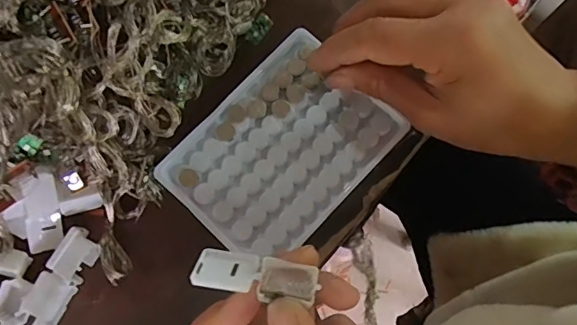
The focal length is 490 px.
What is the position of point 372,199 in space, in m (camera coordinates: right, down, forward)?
(0.053, 0.023, 0.307)

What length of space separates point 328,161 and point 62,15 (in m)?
0.165

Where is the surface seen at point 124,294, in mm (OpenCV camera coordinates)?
(-99, 80, 294)

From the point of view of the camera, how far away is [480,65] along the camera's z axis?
0.220 meters

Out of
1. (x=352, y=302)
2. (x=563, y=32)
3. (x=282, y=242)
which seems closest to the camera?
(x=352, y=302)

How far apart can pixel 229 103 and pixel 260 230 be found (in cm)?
8.2

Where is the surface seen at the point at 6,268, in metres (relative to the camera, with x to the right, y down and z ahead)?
(-0.165, 0.062, 0.285)

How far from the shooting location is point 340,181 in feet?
0.954

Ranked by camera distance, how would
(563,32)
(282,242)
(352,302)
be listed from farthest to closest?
(563,32) → (282,242) → (352,302)

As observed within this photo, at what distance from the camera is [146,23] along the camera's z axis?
0.260 meters

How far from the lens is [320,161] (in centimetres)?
29.3

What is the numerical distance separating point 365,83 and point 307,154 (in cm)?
5.8

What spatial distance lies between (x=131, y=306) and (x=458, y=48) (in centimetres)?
23.3

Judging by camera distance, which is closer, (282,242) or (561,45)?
(282,242)

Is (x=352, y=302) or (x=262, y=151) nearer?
(x=352, y=302)

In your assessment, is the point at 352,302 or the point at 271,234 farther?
the point at 271,234

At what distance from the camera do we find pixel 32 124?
0.861 ft

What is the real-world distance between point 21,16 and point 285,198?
0.174 m

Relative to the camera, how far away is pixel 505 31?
0.227m

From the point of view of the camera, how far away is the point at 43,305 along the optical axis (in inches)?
11.22

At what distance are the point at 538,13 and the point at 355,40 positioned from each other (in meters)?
1.088

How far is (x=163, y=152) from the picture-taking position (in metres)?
0.310

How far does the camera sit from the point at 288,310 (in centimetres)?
20.9
